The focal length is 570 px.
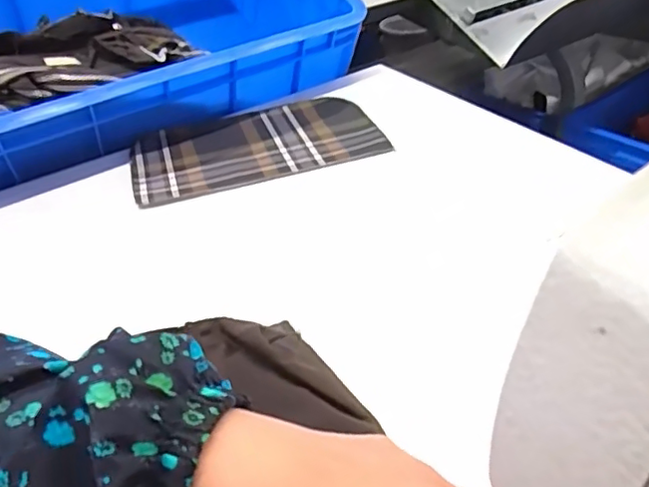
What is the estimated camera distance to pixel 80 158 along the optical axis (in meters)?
0.593

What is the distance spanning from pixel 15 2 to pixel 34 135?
0.377 meters

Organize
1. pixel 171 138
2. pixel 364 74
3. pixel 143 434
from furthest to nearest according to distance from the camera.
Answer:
pixel 364 74 → pixel 171 138 → pixel 143 434

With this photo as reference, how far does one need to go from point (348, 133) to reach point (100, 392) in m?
0.439

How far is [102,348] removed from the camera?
0.229m

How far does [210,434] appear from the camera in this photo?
214mm

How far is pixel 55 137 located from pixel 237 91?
8.03 inches

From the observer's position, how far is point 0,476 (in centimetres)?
20.8

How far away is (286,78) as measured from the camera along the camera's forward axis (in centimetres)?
68.2

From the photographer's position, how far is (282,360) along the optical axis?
34.2cm

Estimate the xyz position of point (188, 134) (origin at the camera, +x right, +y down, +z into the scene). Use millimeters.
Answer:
(-149, -120, 623)

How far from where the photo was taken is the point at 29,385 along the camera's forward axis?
0.252 m

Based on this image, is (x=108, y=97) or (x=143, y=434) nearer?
(x=143, y=434)

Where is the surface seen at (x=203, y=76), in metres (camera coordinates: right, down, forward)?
(-0.129, -0.178, 0.605)

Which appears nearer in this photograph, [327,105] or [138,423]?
[138,423]

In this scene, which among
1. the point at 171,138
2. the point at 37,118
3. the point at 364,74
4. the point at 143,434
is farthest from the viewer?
the point at 364,74

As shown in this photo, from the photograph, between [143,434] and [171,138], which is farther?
[171,138]

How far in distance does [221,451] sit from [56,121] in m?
0.444

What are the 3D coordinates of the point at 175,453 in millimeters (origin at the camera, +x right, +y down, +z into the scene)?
(-54, 76, 206)

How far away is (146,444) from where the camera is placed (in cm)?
20.5

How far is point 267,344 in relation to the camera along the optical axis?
354mm

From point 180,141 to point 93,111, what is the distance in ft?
0.303

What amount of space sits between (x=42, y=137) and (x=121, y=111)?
79 mm
